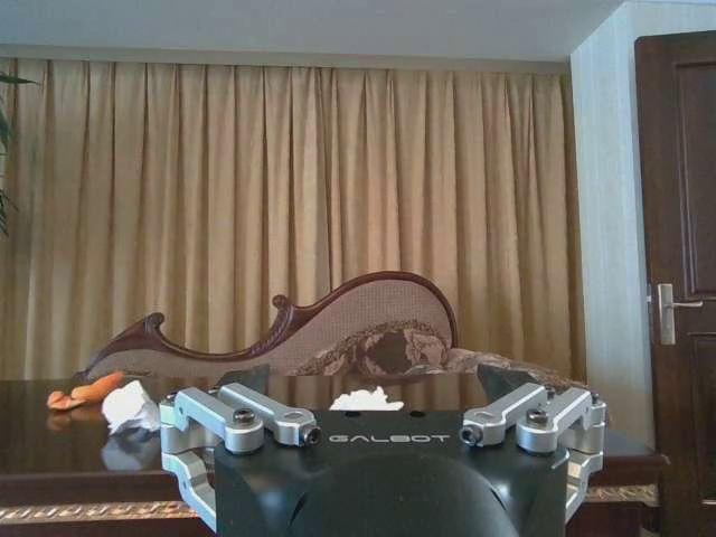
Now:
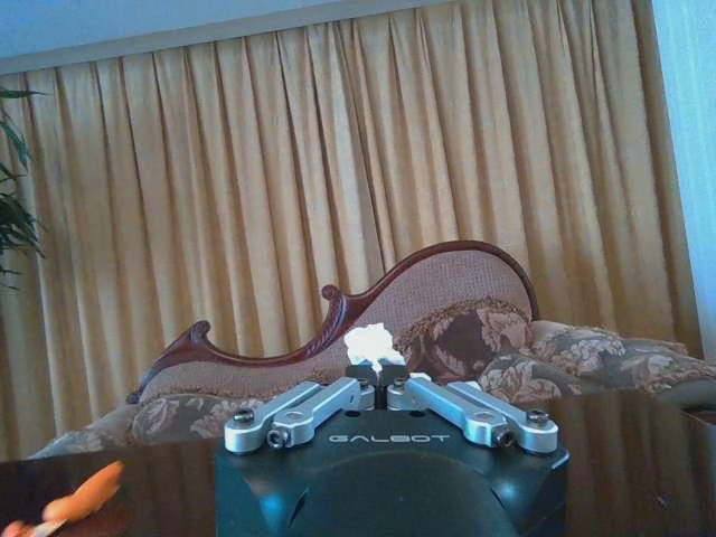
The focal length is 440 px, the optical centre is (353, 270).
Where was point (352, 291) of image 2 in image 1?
[300, 303]
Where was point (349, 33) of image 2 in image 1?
[328, 79]
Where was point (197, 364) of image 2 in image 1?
[147, 352]
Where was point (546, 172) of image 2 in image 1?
[481, 225]
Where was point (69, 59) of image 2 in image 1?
[64, 56]
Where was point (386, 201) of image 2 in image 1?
[341, 230]
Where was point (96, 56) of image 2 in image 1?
[91, 57]
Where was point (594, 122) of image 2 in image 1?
[524, 189]
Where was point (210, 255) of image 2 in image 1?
[171, 255]
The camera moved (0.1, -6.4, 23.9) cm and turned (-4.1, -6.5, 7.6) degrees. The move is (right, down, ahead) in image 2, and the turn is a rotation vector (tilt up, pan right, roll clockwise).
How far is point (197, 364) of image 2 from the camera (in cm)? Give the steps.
In image 1: (147, 352)
Lens distortion: small
Without the rotation = (147, 352) rotated by (4.1, 6.5, -7.6) degrees = (217, 339)
Disparity in y = 339 - 364 = -25 px
Pixels from centre = 339 - 270 = 69 px
Depth = (focal length * move down - pixels from centre * move ahead) / disparity = (440 * (-6.4) - 69 * 23.9) / (-25) = (-2816 - 1649.1) / (-25) = -4465.1 / (-25) = 178.6 cm
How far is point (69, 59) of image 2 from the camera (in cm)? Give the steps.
In image 1: (64, 56)
Lens distortion: small
Without the rotation = (64, 56) rotated by (4.1, 6.5, -7.6) degrees = (96, 68)
Disparity in x = 96 - 69 = 27 px
Pixels from centre = 96 - 353 = -257 px
Depth = (focal length * move right - pixels from centre * move ahead) / disparity = (440 * 0.1 - (-257) * 23.9) / 27 = (44 - (-6142.3)) / 27 = 6186.3 / 27 = 229.1 cm
